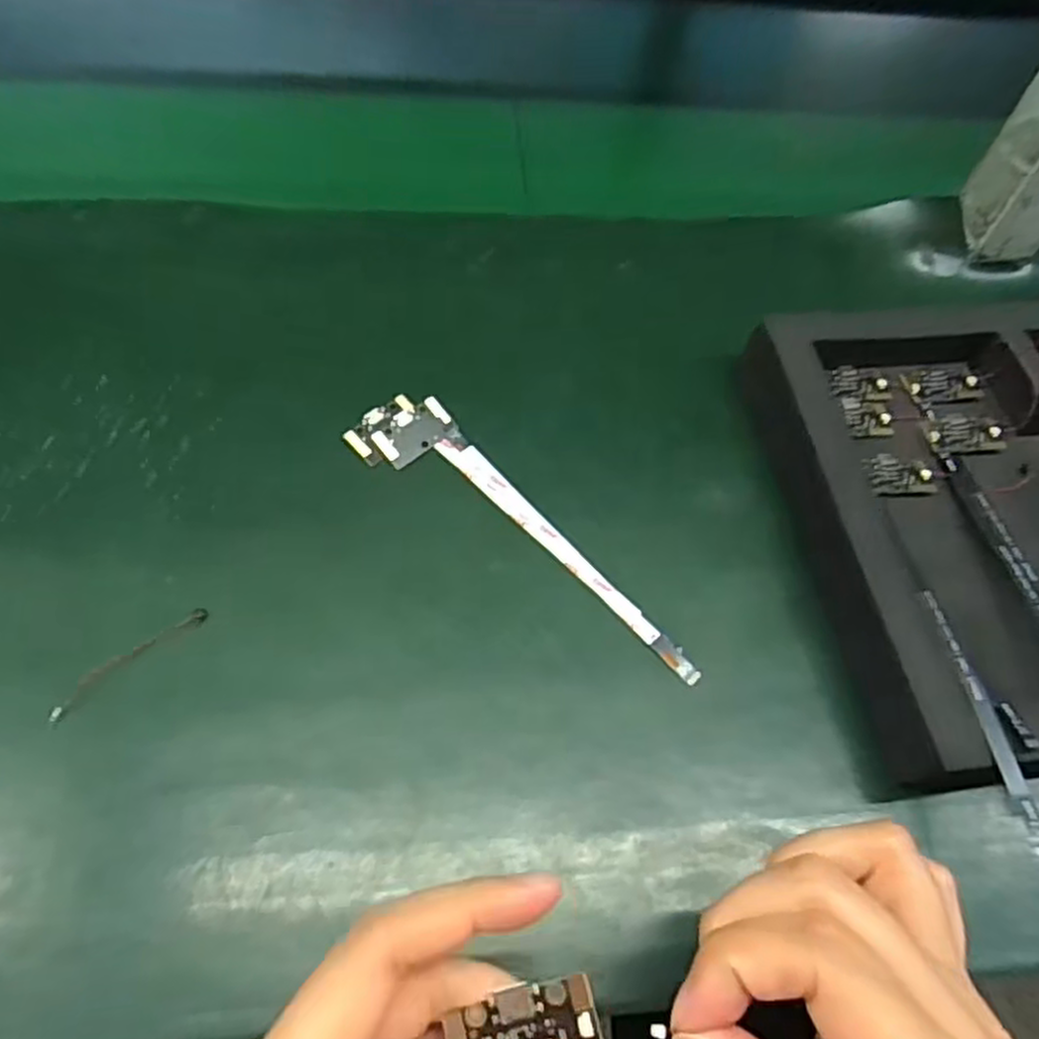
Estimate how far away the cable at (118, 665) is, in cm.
29.5
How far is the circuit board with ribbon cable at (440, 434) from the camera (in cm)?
33.1
